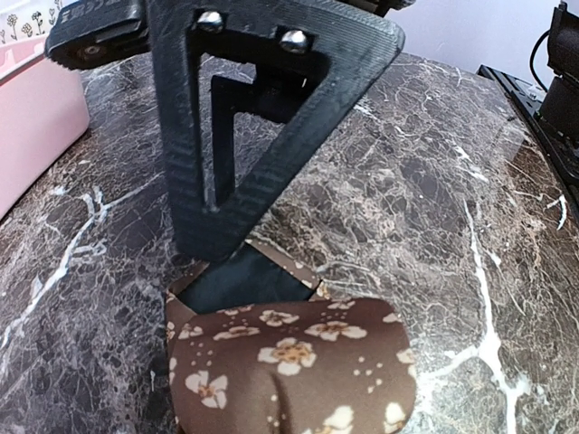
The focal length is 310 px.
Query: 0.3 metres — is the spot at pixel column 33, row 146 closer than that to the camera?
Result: yes
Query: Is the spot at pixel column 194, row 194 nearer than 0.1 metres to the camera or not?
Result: yes
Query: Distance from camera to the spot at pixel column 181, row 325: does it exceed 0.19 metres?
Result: no
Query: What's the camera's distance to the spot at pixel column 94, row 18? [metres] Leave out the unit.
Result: 0.092
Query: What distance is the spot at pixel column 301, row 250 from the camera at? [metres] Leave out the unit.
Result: 0.150
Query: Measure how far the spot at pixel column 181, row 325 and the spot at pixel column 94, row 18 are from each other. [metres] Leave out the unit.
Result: 0.130
